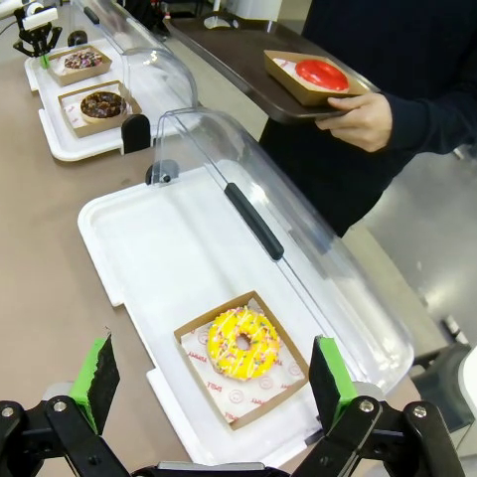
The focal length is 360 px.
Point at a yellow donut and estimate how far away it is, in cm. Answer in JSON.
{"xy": [243, 365], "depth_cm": 42.6}
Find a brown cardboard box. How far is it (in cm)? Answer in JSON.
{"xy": [308, 96], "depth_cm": 40.3}
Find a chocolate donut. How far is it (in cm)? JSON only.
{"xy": [102, 104], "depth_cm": 67.0}
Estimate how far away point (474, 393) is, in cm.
47.3
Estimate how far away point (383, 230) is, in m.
1.888
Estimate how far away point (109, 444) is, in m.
0.380
